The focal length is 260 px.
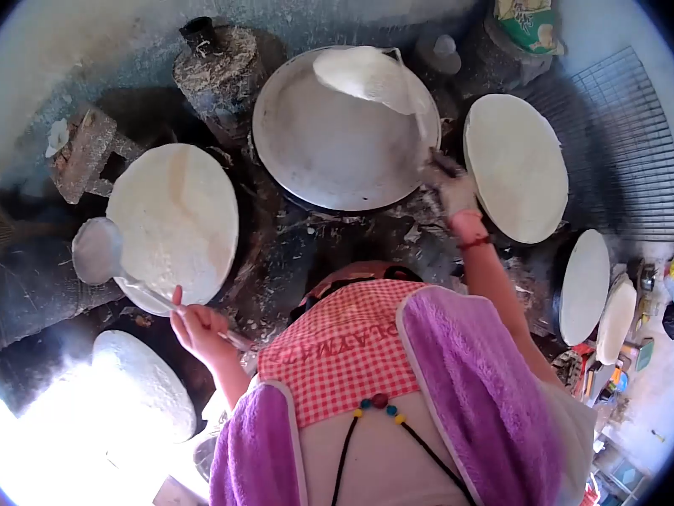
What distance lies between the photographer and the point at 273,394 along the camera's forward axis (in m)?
0.225

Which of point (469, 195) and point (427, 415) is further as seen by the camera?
point (469, 195)

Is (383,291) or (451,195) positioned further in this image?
(451,195)

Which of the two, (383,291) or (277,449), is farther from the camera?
(383,291)

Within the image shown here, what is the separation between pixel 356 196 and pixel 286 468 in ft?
1.424

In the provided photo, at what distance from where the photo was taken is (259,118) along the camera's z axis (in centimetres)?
45.0

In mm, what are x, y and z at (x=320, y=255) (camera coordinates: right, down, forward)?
(-85, 13, 1321)

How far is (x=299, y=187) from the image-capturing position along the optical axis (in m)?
0.471

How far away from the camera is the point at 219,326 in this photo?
0.362m

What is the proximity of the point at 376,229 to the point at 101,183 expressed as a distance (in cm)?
119.0

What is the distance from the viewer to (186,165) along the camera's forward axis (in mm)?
451

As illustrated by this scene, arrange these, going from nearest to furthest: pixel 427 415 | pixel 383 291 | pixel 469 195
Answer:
1. pixel 427 415
2. pixel 383 291
3. pixel 469 195

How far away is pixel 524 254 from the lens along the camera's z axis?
2.412ft

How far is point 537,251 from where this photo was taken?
65.7 centimetres

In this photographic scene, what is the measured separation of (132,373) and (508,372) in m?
0.752

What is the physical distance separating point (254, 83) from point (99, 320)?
126.5 centimetres

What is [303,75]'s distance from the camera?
44.6 centimetres

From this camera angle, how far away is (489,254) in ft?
1.174

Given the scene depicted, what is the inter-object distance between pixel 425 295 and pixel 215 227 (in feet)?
1.306

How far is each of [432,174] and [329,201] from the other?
0.194 m

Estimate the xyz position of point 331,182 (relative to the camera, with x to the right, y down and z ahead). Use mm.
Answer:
(-9, -130, 469)

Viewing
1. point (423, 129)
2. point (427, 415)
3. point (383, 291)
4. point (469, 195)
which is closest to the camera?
point (427, 415)

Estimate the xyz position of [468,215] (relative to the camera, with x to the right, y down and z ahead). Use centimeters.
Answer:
(21.5, -6.0, 38.1)
